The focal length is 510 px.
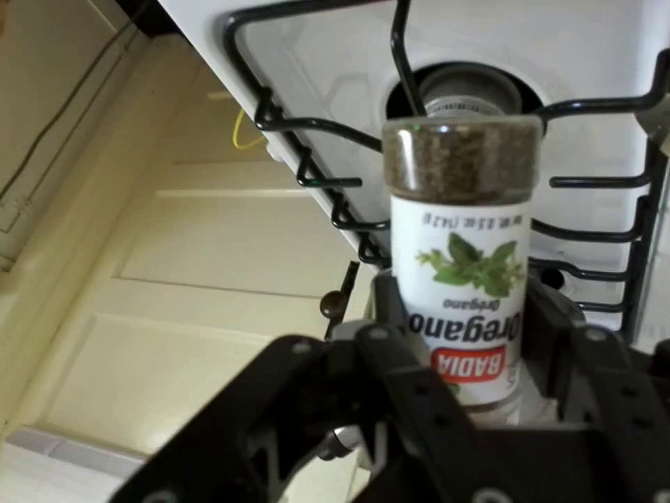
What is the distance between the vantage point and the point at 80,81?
1.730 meters

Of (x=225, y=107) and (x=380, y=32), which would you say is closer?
(x=380, y=32)

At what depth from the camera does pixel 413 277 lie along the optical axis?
140mm

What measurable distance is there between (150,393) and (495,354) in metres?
1.167

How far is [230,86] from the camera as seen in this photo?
12.85 inches

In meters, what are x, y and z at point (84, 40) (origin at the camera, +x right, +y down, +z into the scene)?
(-0.816, -0.687, 1.720)

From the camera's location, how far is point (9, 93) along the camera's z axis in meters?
1.565

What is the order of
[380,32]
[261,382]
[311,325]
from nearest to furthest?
1. [261,382]
2. [380,32]
3. [311,325]

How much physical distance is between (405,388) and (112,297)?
1.461 m

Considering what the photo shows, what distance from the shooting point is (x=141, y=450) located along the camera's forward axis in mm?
1098

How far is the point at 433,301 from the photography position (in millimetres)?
137

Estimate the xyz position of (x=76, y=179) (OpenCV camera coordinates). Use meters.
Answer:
(-0.796, -0.223, 1.627)

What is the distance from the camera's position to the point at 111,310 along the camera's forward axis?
54.83 inches

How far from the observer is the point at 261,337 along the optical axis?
1.119 metres

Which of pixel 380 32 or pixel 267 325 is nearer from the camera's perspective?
pixel 380 32

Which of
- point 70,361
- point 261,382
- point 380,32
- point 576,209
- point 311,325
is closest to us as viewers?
point 261,382

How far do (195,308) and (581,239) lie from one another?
1.042m

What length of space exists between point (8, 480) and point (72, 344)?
339mm

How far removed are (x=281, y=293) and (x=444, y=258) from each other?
1037 millimetres

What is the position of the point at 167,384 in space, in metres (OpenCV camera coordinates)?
(-0.374, 0.298, 1.164)

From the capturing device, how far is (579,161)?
31.8 centimetres

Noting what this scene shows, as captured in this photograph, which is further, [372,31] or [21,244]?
[21,244]

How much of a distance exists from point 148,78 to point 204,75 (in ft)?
0.611
